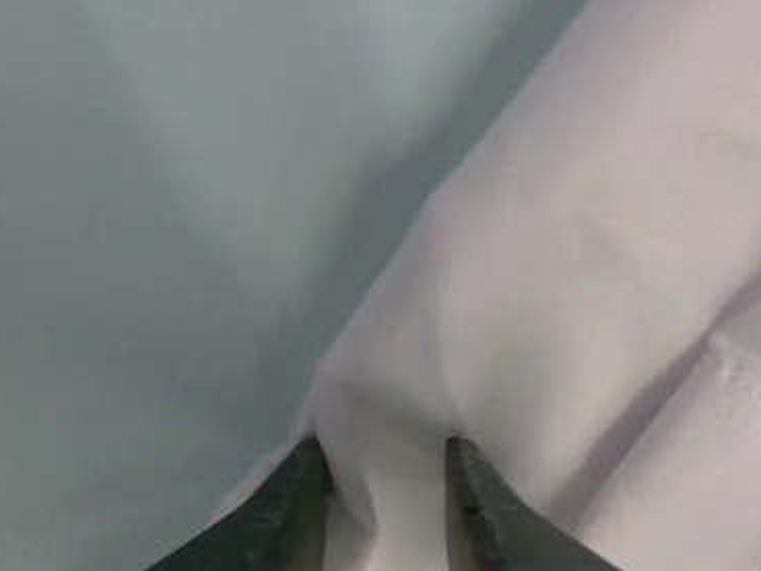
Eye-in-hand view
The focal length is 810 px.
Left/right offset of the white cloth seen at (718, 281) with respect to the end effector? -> right by 5.6 cm
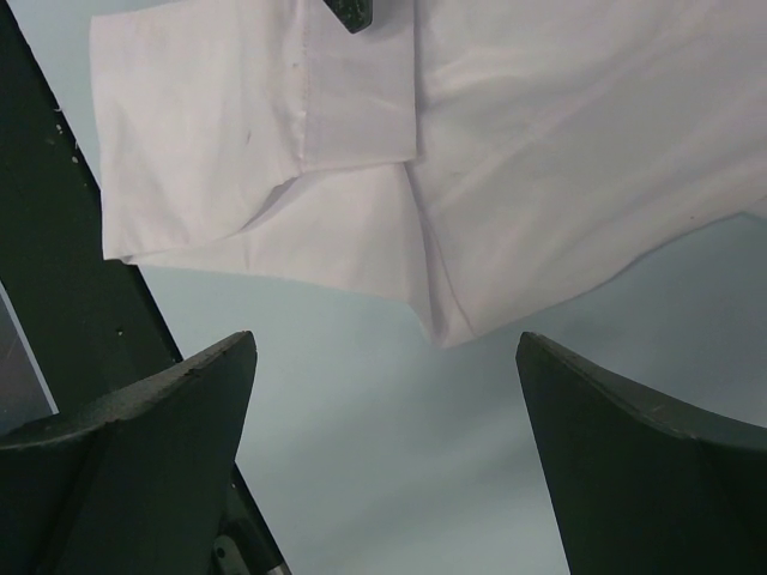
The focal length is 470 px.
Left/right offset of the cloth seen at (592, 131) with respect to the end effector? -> right by 8.9 cm
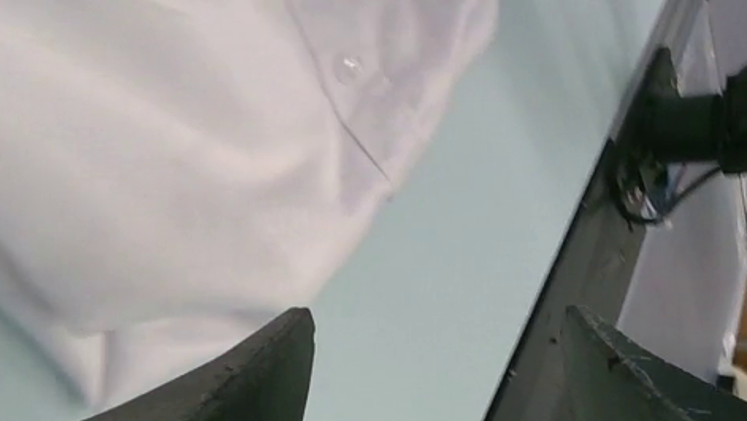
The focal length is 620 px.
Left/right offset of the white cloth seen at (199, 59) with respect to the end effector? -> left by 6.9 cm
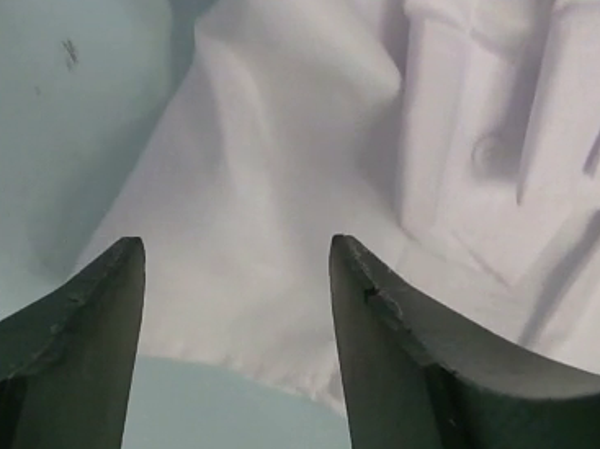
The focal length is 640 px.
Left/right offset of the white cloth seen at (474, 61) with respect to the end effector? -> right by 7.0 cm
